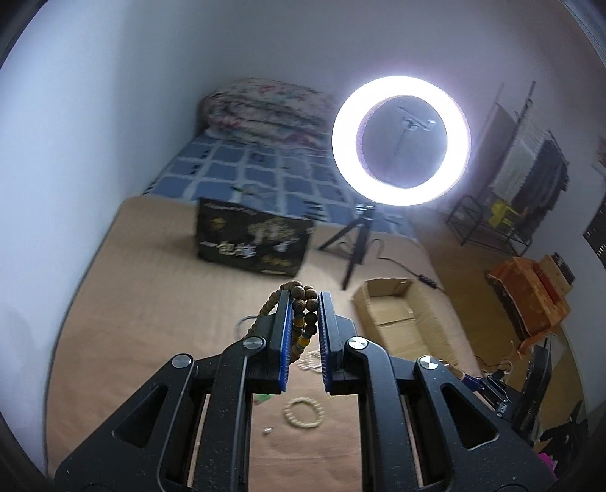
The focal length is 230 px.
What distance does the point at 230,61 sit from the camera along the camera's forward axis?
3.465 ft

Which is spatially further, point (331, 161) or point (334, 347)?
point (331, 161)

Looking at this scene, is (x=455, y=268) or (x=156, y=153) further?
(x=455, y=268)

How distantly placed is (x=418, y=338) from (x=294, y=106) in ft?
3.445

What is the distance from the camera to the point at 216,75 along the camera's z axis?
99.4cm

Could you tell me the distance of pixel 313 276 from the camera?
0.550 m

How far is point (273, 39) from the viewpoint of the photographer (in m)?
1.002

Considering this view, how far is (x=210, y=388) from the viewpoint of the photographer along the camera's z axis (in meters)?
0.063

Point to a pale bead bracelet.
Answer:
(303, 413)

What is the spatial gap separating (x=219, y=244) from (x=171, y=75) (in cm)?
59.9

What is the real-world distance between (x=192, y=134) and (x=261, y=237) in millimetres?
850

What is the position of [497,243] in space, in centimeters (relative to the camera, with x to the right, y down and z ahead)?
(231.2, 5.2, 207.3)

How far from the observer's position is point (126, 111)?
0.375 meters

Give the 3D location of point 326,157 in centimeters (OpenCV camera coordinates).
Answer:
(12.8, -45.4, 123.8)

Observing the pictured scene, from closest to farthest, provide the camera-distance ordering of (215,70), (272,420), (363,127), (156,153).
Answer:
(272,420), (363,127), (156,153), (215,70)

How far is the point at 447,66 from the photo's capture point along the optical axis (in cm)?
114.3

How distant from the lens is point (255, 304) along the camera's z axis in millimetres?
444

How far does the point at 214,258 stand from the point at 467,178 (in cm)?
233.8
